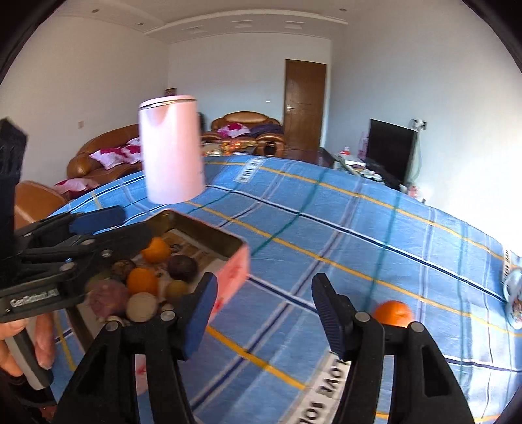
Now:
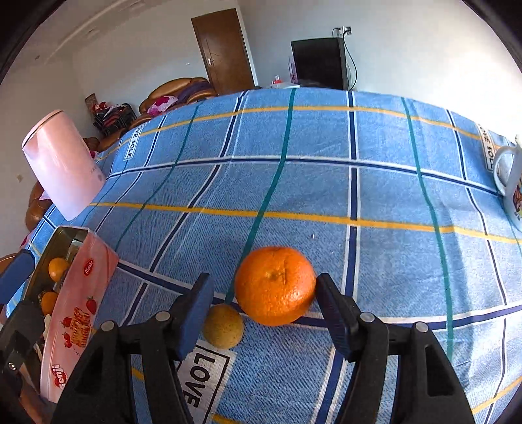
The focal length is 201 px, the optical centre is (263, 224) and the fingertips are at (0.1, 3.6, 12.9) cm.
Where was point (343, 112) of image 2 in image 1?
[426, 224]
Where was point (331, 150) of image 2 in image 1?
[415, 250]
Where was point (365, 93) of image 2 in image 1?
[442, 212]
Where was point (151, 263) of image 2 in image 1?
[293, 289]
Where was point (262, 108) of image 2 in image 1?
[377, 200]
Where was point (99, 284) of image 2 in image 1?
[232, 289]
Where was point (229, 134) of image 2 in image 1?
[349, 210]
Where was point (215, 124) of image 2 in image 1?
[338, 196]
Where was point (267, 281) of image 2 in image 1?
[399, 316]
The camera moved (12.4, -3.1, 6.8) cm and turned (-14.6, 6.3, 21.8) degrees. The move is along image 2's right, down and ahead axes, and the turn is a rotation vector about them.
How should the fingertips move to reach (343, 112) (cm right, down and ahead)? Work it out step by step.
Same point in image 1: (426, 224)
Lens distortion: too large to triangulate
Estimated depth ~ 20.1 cm
Right of the camera ~ 9.7 cm
Down from the camera ~ -13.6 cm
Offset = (right, down, depth) - fingertips = (9.7, -13.6, 20.1) - (0.1, 3.6, 12.9) = (9.6, -17.2, 7.2) cm
Is that point where the fingertips would close? no
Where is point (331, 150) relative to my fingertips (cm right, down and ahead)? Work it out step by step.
Same point in image 1: (415, 250)
Lens distortion: too large to triangulate
Estimated depth ~ 19.8 cm
Right of the camera ~ 7.4 cm
Down from the camera ~ -8.0 cm
Offset = (right, down, depth) - fingertips = (7.4, -8.0, 19.8) - (0.1, 3.6, 12.9) = (7.3, -11.6, 6.9) cm
Is that point where the fingertips would close? no
